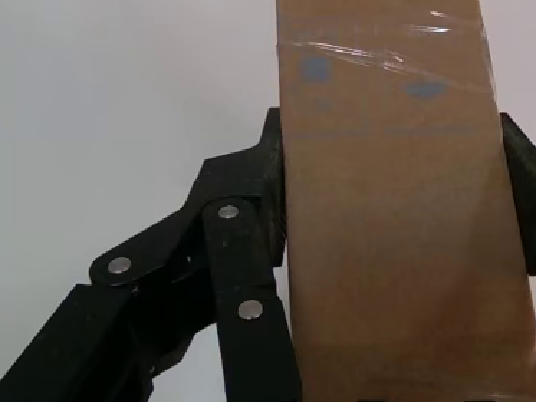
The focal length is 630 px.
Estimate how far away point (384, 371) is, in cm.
12.4
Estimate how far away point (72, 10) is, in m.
0.421
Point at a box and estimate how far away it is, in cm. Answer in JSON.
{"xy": [393, 188], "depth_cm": 13.8}
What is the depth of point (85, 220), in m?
0.374
